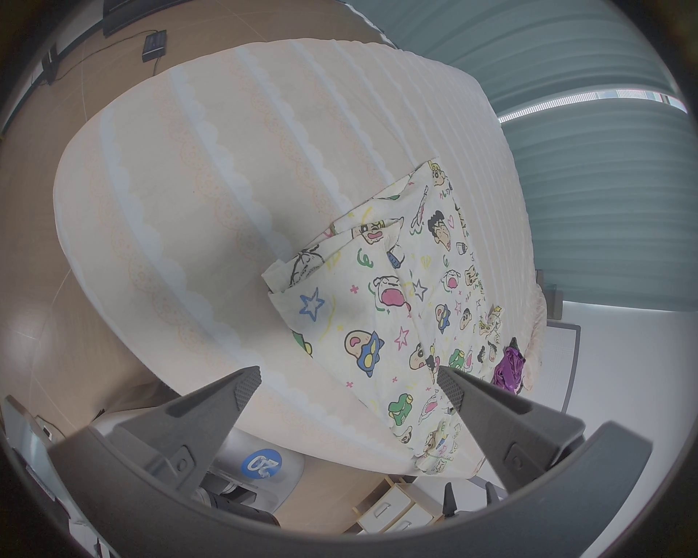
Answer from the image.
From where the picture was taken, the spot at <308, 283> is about 132mm away.
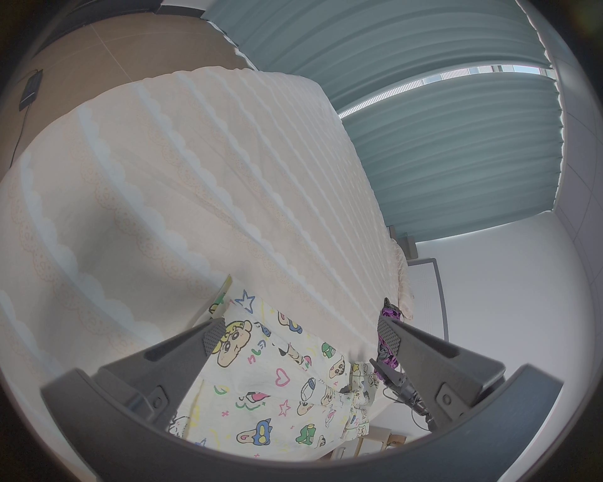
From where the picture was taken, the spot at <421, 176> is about 1267mm away.
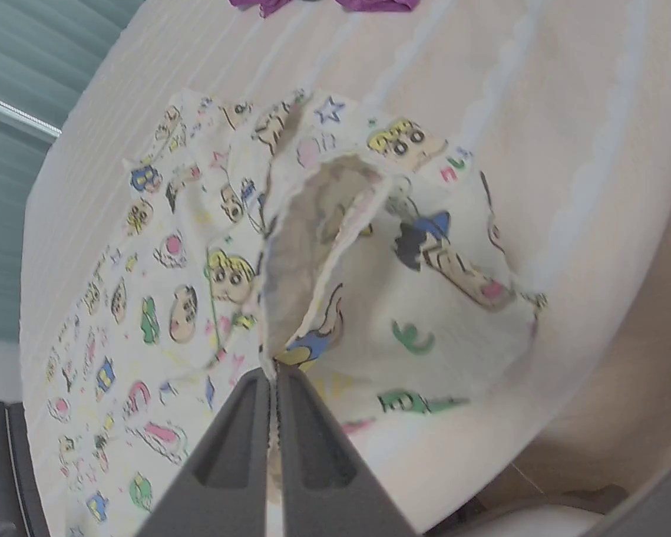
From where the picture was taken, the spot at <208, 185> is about 258mm away.
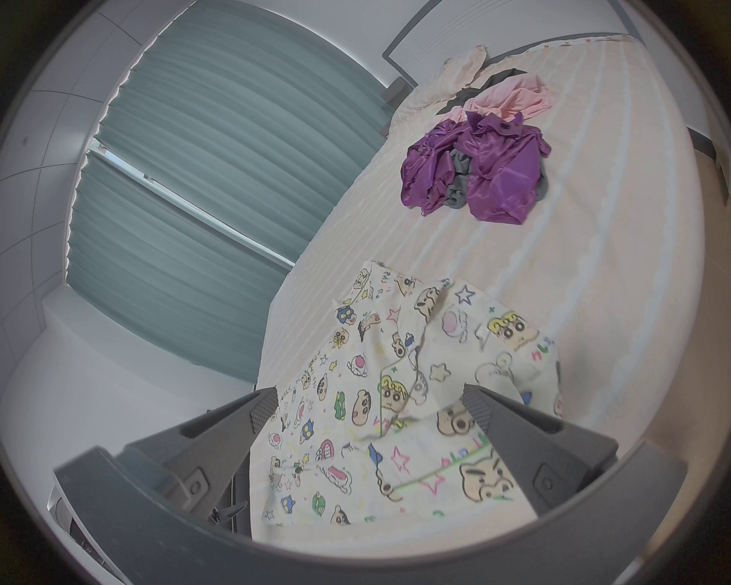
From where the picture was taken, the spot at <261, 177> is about 1281mm away.
